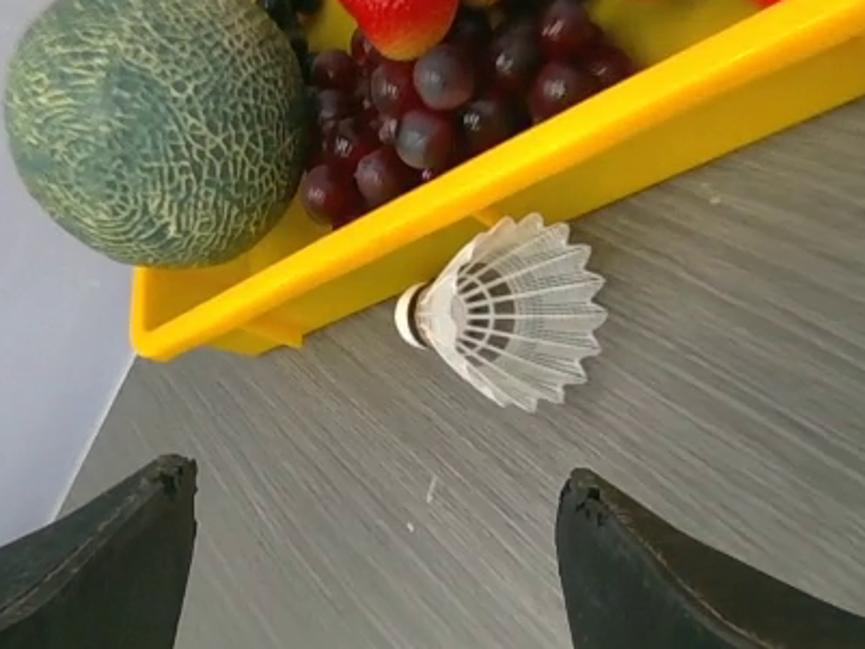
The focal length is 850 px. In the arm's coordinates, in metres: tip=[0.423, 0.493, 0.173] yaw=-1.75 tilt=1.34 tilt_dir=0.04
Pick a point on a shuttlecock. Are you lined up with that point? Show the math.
Shuttlecock: pixel (510, 315)
Spot straight below the gripper: (707, 577)
Gap right in the picture ≈ -0.051 m
Gap up in the picture ≈ 0.095 m
Picture right, in the arm's axes = (cos(yaw), sin(yaw)) = (cos(-1.75), sin(-1.75)) = (-0.178, -0.984)
Picture up, in the arm's axes = (-sin(yaw), cos(yaw)) = (0.984, -0.178)
Move = gap right × picture right + gap up × picture up = -0.051 × (-0.178, -0.984) + 0.095 × (0.984, -0.178) = (0.103, 0.033) m
Goal = tip + move = (0.423, 0.493) + (0.103, 0.033) = (0.526, 0.526) m
Distance to move = √(0.103² + 0.033²) = 0.108 m
Lined up (within 0.02 m)? 0.108 ≥ 0.02, so no
